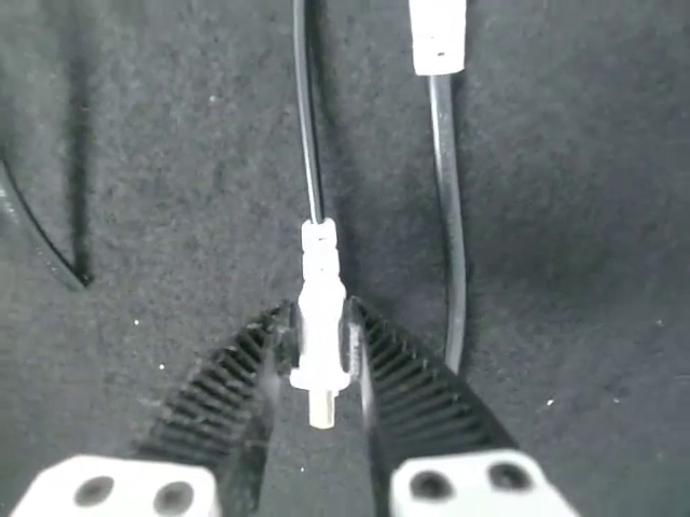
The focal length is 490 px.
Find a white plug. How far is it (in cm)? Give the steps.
Location: (319, 374)
Endpoints: (320, 224), (320, 428)
Apparent size = 428 - 224 = 204 px
True size ≈ 5.3 cm
Distance = focal length · true size / apparent size = 490 · 5.3 / 204 = 12.7 cm
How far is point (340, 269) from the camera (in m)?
0.13
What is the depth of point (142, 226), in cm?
12.8
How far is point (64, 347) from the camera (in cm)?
14.8
